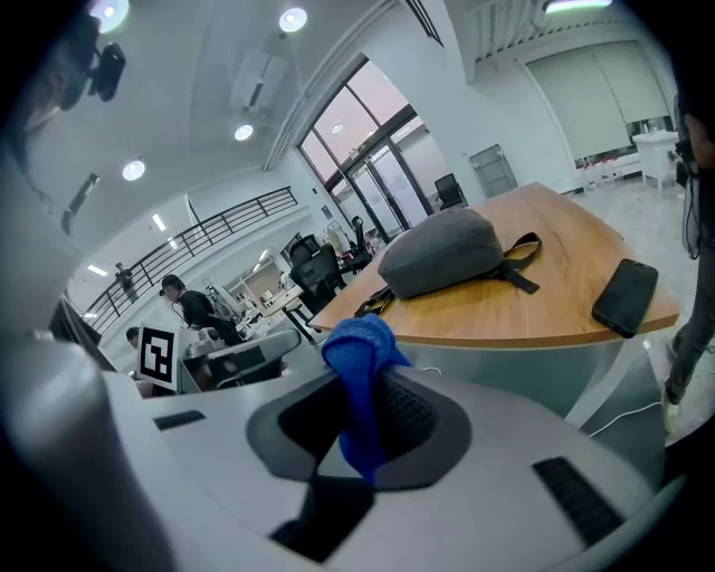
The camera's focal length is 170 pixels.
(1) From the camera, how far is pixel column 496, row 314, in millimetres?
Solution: Around 248 millimetres
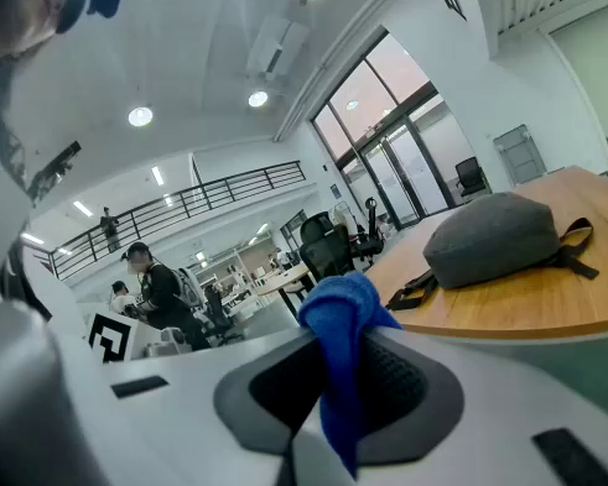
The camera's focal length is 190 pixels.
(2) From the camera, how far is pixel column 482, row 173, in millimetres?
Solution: Around 2380 millimetres
